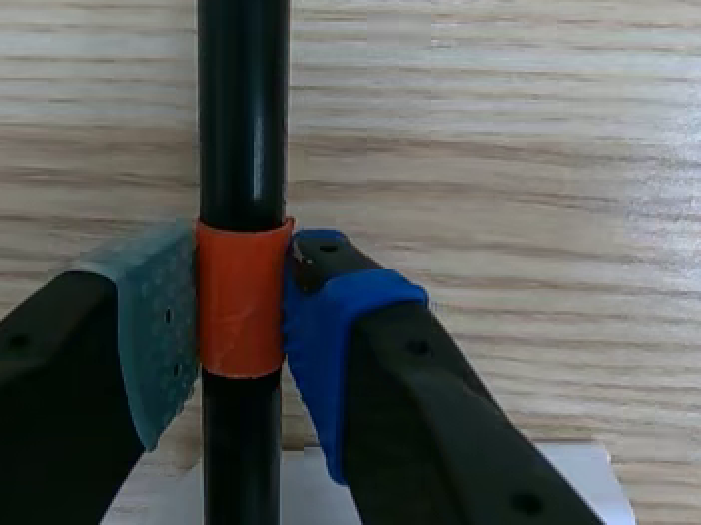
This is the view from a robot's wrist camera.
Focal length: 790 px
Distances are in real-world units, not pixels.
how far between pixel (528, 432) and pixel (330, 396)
67mm.
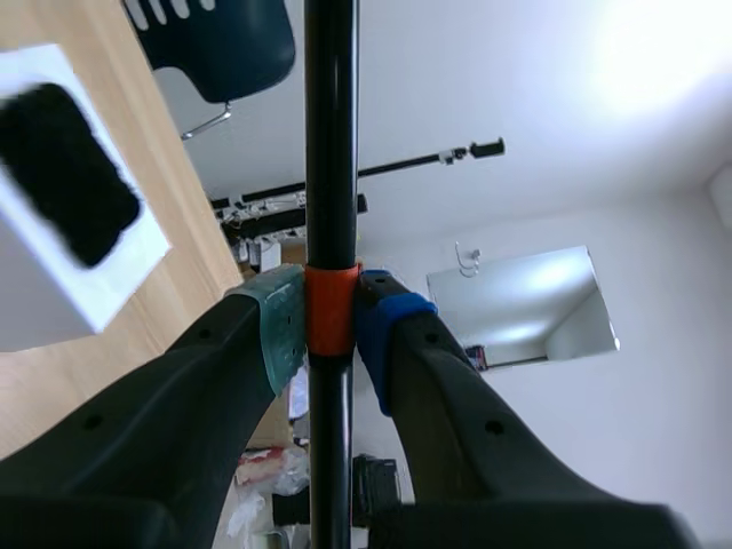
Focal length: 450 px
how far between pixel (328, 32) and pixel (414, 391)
79mm.
